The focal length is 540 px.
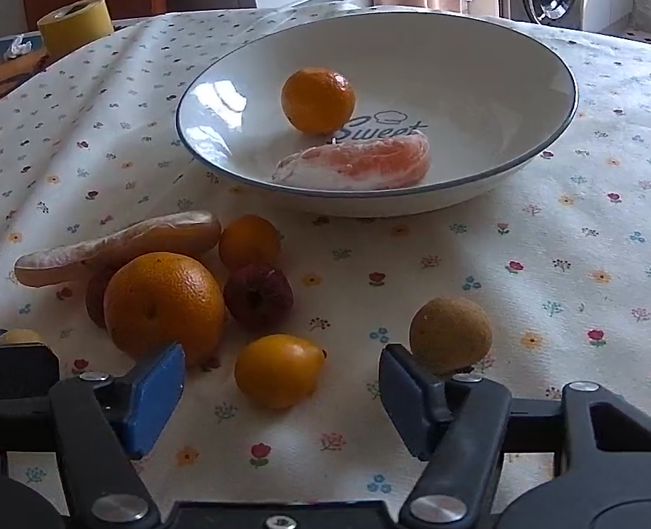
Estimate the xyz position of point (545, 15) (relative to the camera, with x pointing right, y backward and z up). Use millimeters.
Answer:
(766, -1596, 824)

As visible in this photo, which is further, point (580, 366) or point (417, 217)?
point (417, 217)

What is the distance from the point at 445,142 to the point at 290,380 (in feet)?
0.527

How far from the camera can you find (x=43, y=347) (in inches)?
6.44

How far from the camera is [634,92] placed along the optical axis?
0.305 metres

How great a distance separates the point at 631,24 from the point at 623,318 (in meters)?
2.724

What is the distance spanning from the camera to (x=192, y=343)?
178 mm

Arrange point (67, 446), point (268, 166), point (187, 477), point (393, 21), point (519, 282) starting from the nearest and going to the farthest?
point (67, 446) → point (187, 477) → point (519, 282) → point (268, 166) → point (393, 21)

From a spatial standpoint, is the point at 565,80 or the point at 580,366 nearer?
the point at 580,366

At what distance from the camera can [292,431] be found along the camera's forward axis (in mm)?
169

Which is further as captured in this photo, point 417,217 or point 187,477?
point 417,217

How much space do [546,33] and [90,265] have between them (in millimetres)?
375

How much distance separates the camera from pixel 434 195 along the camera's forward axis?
19.5cm

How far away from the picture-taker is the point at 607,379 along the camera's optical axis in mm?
166

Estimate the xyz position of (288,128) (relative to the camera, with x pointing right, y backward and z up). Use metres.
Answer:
(-0.020, -0.299, 0.077)

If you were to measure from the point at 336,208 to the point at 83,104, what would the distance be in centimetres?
28.4

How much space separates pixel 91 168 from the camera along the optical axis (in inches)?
11.97

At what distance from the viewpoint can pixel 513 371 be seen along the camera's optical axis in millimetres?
175

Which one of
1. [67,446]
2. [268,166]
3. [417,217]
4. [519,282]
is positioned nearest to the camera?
[67,446]

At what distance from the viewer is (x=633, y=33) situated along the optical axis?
2138mm

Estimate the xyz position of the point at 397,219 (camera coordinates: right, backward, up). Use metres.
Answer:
(0.033, -0.242, 0.020)

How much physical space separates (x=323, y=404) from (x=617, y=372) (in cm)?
10.3

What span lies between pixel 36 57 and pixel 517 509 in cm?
67.0
